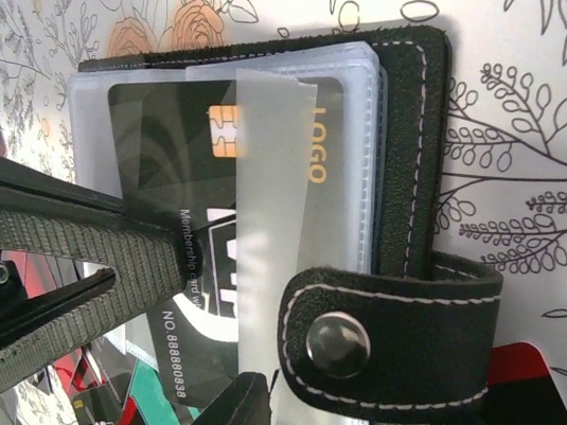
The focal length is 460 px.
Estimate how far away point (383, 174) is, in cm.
8.7
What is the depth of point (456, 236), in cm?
8.5
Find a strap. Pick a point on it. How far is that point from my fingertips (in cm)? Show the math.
Where the fingertips would meet: at (341, 394), depth ≈ 9.5 cm
Strap: at (385, 339), depth ≈ 6.9 cm
Forward = object depth - fingertip depth = 6.9 - 9.5 = -2.6 cm
Right of the fingertips ≈ 0.6 cm
Down from the fingertips ≈ -1.8 cm
Distance = sqrt(forward^2 + right^2 + down^2) = sqrt((-2.6)^2 + 0.6^2 + (-1.8)^2) = 3.2 cm
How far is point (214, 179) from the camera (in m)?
0.11
